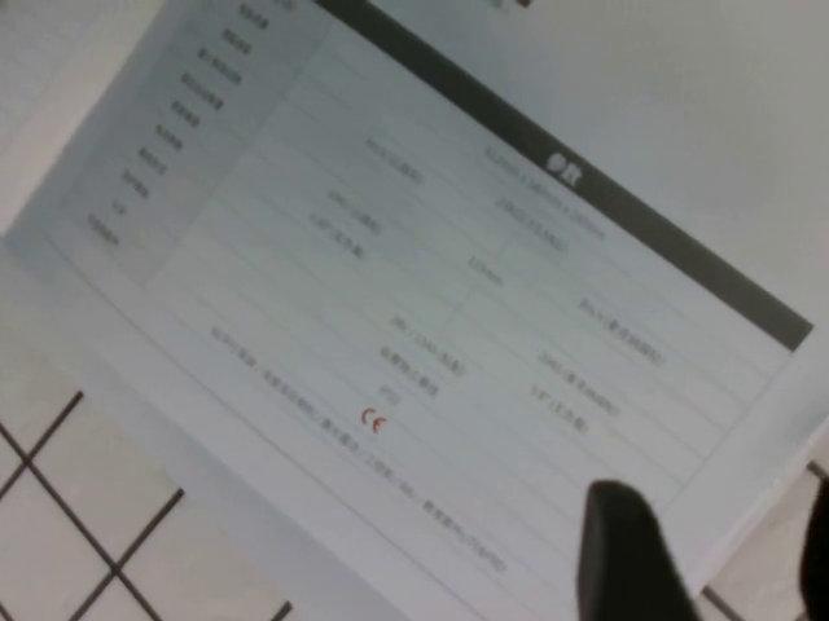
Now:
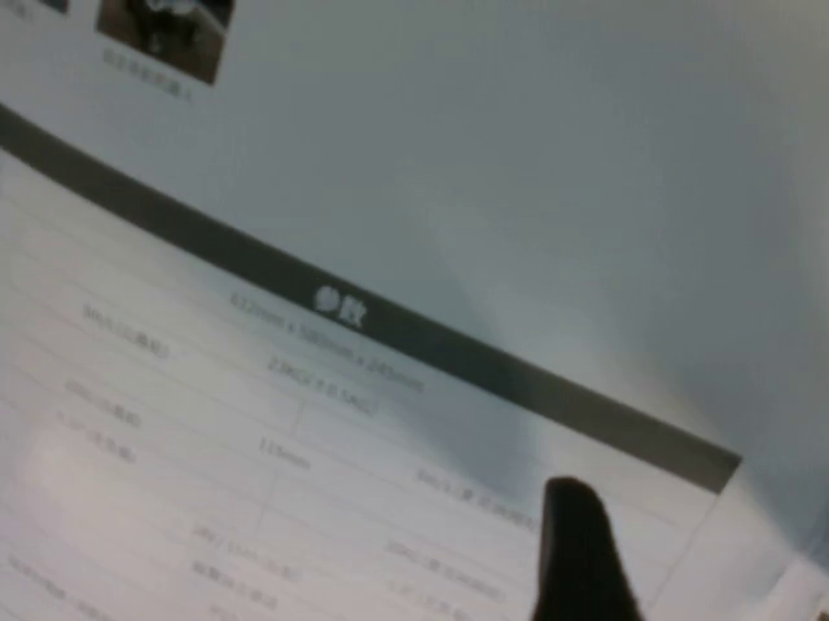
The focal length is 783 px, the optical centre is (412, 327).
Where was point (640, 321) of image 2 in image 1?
[768, 218]
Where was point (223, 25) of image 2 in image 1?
out of view
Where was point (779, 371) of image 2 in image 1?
out of view
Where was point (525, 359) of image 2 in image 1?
[683, 230]
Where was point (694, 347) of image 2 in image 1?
[800, 243]
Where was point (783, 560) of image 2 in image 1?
[825, 409]
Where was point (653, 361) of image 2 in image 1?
[771, 248]
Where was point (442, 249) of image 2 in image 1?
[645, 141]
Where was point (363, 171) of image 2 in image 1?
[603, 78]
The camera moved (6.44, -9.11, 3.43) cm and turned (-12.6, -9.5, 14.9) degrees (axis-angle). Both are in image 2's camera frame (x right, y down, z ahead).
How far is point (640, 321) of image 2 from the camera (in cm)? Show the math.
Same point in image 1: (768, 218)
Lens distortion: small
With the camera's turn undone = (768, 218) rotated by (12.6, 9.5, -14.9) degrees = (900, -110)
Disparity in y = -110 − 321 = -431 px
Pixels from centre = -110 − 327 = -437 px
Depth = (focal length × move down − pixels from centre × move ahead) / disparity = (783 × (-9.11) − (-437) × 3.43) / (-431) = (-7133.13 − (-1498.91)) / (-431) = -5634.22 / (-431) = 13.1 cm
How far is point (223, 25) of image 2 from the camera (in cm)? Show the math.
Same point in image 1: out of view, so can't triangulate
Depth by eye ≈ 14.1 cm
